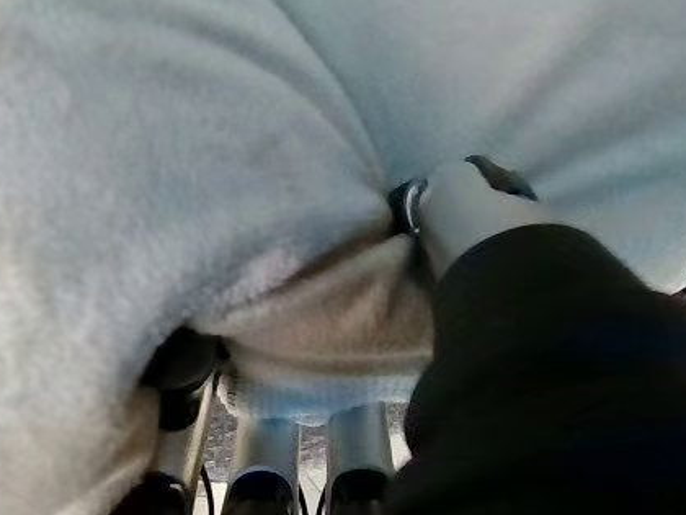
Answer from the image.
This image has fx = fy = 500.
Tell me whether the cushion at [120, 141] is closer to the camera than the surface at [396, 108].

yes

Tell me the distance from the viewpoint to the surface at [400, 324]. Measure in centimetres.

Maybe 9.9 centimetres.

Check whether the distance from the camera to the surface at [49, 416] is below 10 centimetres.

yes

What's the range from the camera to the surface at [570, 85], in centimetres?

Roughly 11.5 centimetres.

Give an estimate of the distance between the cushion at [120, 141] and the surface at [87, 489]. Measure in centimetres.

That's roughly 5.5 centimetres.

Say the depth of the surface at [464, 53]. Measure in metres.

0.112 metres.

